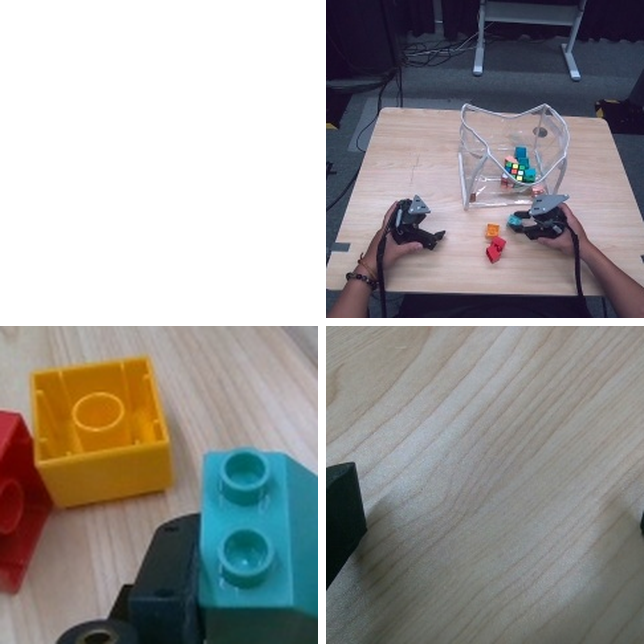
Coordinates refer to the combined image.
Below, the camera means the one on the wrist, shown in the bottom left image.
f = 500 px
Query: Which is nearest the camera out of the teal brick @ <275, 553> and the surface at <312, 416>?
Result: the teal brick @ <275, 553>
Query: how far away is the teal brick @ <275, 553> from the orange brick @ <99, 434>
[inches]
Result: ~2.4 inches
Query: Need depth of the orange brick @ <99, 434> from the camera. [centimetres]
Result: ~12.6 centimetres
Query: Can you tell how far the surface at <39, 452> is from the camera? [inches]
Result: ~4.9 inches
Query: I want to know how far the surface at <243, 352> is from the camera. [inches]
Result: ~6.7 inches
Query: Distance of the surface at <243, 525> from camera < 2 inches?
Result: no
